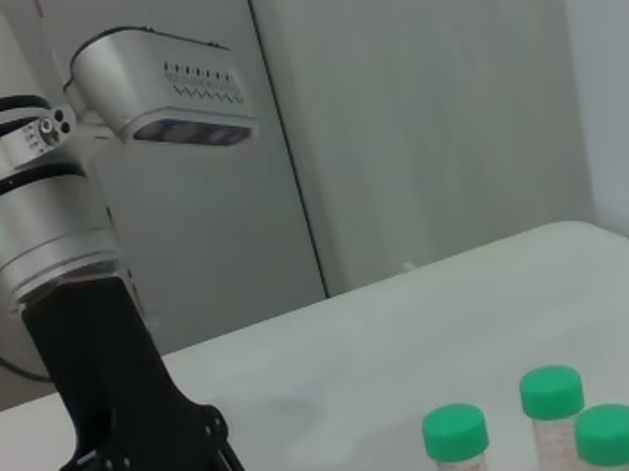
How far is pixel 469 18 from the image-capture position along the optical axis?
4.297ft

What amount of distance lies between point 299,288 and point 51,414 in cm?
152.0

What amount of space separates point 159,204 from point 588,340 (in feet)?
5.112

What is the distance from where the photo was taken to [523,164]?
1297 mm

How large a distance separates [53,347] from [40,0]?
5.409 ft

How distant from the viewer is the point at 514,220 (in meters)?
1.365

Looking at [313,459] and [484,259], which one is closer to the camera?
[313,459]

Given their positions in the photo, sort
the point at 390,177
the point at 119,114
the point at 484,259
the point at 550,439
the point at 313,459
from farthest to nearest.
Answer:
1. the point at 390,177
2. the point at 484,259
3. the point at 313,459
4. the point at 119,114
5. the point at 550,439

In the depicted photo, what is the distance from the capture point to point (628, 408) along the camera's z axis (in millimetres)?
327

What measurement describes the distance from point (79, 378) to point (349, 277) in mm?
1642

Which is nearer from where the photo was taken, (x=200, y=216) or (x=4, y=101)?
(x=4, y=101)

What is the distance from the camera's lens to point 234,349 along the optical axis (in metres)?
0.790

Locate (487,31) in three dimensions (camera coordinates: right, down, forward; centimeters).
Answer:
(20.4, -24.0, 127.6)

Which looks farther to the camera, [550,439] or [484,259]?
[484,259]

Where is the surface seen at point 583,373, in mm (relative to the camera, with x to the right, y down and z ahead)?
(159, 82, 634)

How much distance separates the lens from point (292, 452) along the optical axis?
0.627 meters

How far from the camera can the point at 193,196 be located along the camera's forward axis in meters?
2.162

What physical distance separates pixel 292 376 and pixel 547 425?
1.251 ft

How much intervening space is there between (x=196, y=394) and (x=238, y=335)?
90 millimetres

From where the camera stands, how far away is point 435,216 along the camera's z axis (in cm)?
160.0

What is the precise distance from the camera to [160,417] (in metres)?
0.471

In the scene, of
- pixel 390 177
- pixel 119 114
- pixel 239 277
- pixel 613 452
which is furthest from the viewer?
pixel 239 277

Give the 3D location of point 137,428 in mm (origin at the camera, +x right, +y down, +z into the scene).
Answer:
(-74, 81, 462)
